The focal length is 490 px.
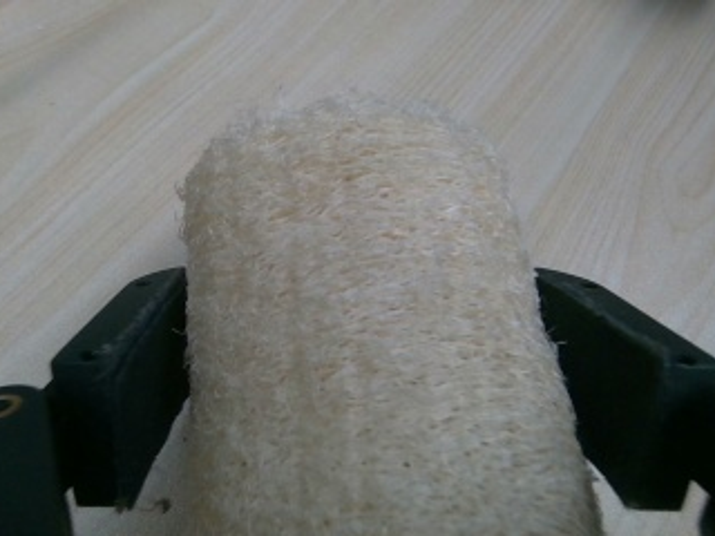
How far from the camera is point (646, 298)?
0.139 metres

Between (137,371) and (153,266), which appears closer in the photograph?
(137,371)

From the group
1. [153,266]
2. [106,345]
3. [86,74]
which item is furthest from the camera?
[86,74]

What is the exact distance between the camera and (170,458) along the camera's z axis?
9.7cm

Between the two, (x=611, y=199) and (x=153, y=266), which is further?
(x=611, y=199)

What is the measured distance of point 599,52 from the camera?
178mm

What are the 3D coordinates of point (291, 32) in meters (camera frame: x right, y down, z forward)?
(-0.023, -0.081, 0.165)

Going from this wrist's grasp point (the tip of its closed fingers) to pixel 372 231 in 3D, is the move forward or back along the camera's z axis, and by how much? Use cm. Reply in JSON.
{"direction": "back", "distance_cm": 5.2}

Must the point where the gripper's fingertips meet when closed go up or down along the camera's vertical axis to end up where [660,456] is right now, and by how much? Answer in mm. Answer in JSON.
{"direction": "down", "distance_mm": 19}

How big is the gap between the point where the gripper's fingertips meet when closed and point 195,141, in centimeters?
7.1

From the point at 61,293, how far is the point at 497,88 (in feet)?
0.480

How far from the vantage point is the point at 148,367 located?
2.75 inches

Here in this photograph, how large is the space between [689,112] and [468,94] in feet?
0.245

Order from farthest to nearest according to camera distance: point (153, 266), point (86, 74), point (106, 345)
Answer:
point (86, 74) → point (153, 266) → point (106, 345)

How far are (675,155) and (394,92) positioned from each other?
9.1cm

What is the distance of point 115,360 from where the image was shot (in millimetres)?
62

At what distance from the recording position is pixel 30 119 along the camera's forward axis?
137 millimetres

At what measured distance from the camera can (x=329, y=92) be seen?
6.12 inches

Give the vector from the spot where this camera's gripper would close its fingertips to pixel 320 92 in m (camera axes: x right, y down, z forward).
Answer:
(-0.012, -0.064, 0.041)

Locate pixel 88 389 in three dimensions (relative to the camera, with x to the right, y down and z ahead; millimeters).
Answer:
(-35, 16, 61)

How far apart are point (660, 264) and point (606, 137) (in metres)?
0.045

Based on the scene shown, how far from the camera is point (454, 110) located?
6.26 inches

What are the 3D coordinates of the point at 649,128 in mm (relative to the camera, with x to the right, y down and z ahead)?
(94, -45, 166)

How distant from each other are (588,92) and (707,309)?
7.8 centimetres

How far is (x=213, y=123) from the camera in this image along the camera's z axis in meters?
0.145

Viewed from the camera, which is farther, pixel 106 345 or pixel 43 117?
pixel 43 117

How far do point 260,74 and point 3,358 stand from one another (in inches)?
4.33
